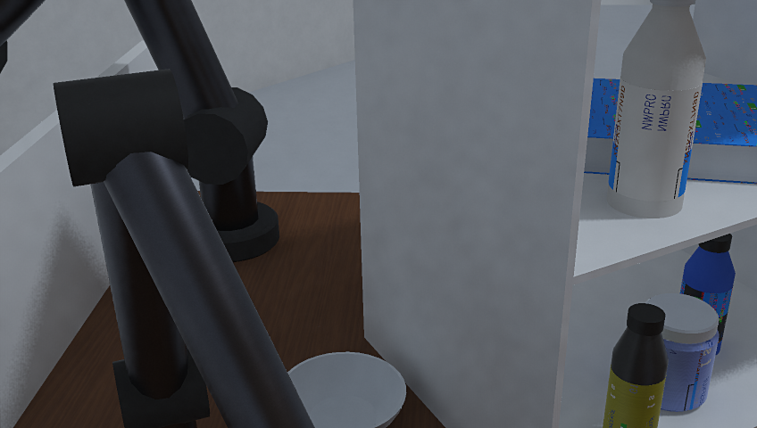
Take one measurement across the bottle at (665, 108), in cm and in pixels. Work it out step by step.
Actual span ≈ 5.8 cm
Edge pixels: (618, 103), (697, 112)
Span in pixels = √((697 - 618)² + (112 - 103)²) = 80 px
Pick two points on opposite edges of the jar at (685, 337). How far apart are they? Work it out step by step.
Actual span ≈ 10.8 cm
Edge pixels: (679, 295), (696, 408)
Span in pixels = √((696 - 679)² + (408 - 295)²) = 114 px
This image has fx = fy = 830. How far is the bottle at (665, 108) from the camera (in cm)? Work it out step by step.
Distance from the camera = focal length × actual span / span in pixels = 830 × 5.8 / 80 = 60.2 cm
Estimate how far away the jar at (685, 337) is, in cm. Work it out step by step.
Distance from the camera = focal length × actual span / span in pixels = 830 × 10.8 / 114 = 78.6 cm
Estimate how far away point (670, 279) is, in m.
1.014
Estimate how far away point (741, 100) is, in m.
0.788
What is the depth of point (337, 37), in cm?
408.3
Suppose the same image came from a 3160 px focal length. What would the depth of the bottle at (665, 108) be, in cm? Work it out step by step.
Distance from the camera = focal length × actual span / span in pixels = 3160 × 5.8 / 80 = 229.1 cm
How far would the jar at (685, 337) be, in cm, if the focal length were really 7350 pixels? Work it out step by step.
Distance from the camera = focal length × actual span / span in pixels = 7350 × 10.8 / 114 = 696.3 cm
